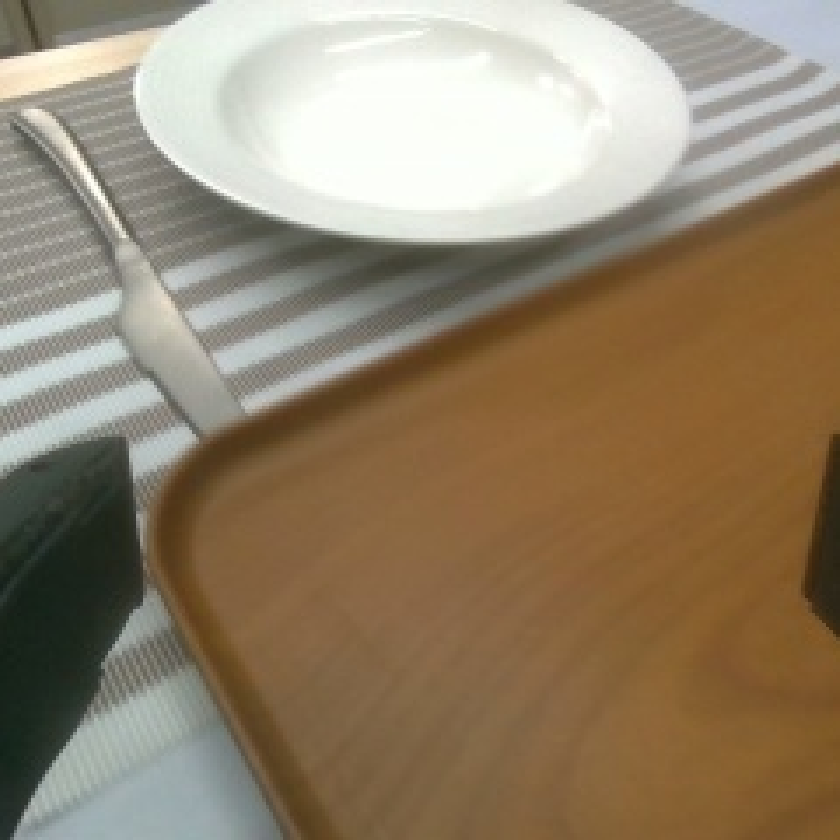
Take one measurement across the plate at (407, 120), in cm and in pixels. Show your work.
Physical span: about 19.8 cm
Opposite edges: (141, 122), (687, 122)
Apparent span = 687 - 141 = 546 px
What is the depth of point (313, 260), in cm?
27.1
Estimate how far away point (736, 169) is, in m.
0.325
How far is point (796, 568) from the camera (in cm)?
19.6
